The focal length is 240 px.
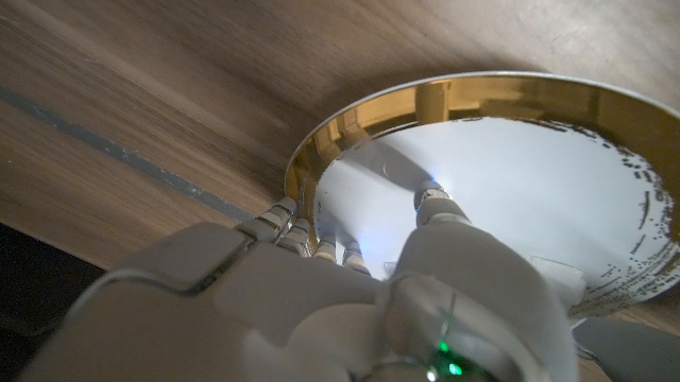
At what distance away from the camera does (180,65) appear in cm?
13.0

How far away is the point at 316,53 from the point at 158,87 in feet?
0.32

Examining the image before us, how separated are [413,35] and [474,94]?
37 millimetres

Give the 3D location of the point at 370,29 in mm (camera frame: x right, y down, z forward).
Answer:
(12, -70, 106)

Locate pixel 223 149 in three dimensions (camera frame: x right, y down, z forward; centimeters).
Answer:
(-7.8, -3.0, 15.4)

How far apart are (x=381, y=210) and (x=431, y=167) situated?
3.9 cm

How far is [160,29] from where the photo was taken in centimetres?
12.1

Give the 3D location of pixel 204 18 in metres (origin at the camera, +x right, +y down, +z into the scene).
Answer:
(-0.067, -0.081, 0.114)

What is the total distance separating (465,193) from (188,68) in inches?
6.52

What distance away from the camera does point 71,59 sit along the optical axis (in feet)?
0.45

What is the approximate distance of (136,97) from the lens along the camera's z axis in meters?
0.14

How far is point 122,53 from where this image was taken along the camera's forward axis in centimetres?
13.1

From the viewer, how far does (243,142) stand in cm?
14.8

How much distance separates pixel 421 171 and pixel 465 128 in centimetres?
2.8

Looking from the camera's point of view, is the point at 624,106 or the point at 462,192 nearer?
the point at 624,106

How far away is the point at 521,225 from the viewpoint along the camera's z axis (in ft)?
0.45

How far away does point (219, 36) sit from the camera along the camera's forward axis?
117 millimetres

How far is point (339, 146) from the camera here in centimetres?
12.2

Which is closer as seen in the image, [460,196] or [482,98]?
[482,98]
